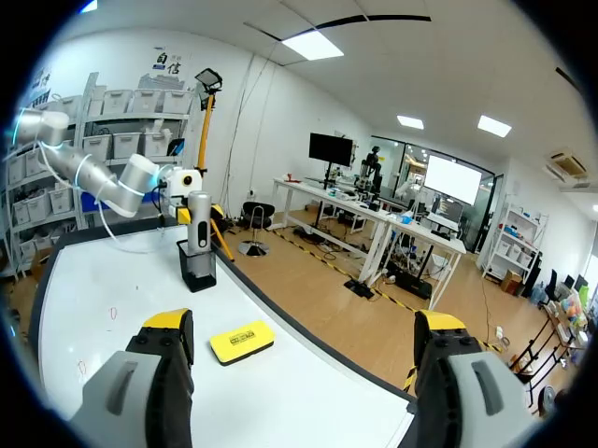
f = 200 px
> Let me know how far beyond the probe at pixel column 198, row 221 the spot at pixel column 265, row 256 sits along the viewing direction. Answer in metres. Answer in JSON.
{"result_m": 1.80}
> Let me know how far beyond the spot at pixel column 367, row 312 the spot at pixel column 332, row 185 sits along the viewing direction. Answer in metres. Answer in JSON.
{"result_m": 1.47}
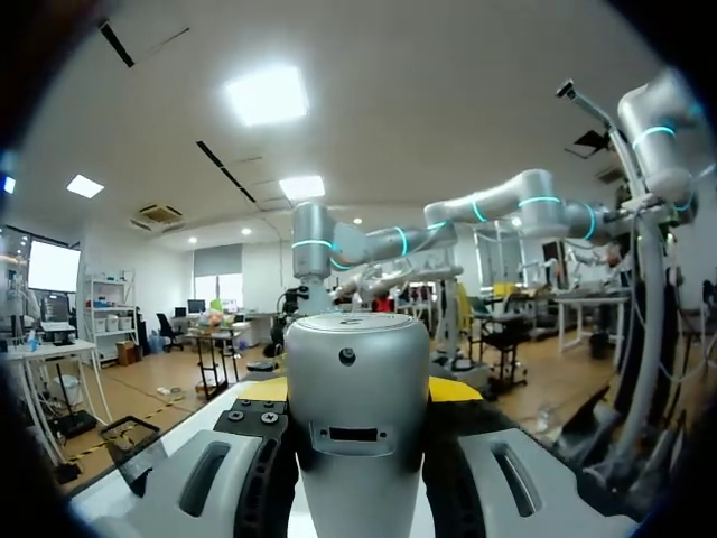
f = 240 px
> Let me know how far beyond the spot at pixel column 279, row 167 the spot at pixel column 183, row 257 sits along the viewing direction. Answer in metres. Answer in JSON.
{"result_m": 1.90}
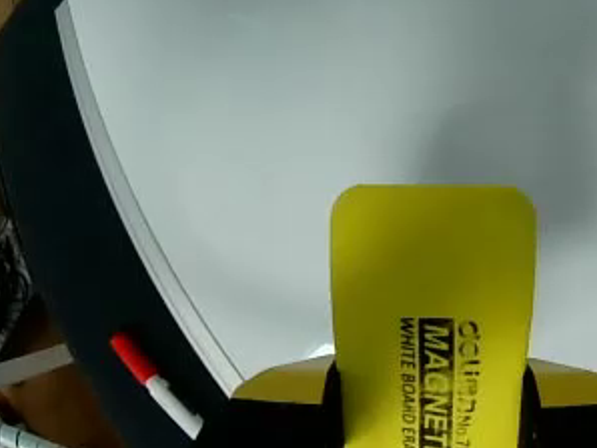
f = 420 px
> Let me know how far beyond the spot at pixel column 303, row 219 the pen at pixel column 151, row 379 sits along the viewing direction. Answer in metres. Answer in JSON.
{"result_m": 0.04}
